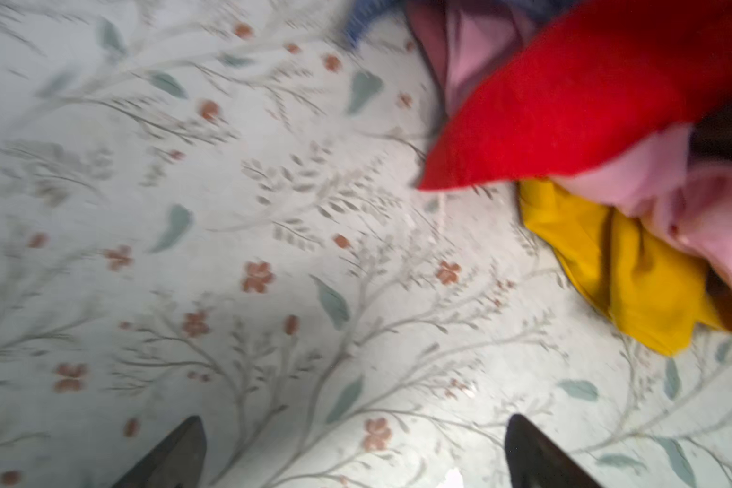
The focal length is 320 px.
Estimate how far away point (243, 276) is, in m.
0.166
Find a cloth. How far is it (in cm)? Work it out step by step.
Pixel: (667, 44)
Edge pixels: (561, 18), (629, 147)
Size in pixels = sqrt((629 - 561)^2 + (147 - 18)^2) = 146 px
True size: about 6.4 cm
Distance = focal length * true size / size in pixels = 320 * 6.4 / 146 = 14.0 cm
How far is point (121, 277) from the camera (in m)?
0.158
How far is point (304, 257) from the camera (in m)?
0.172
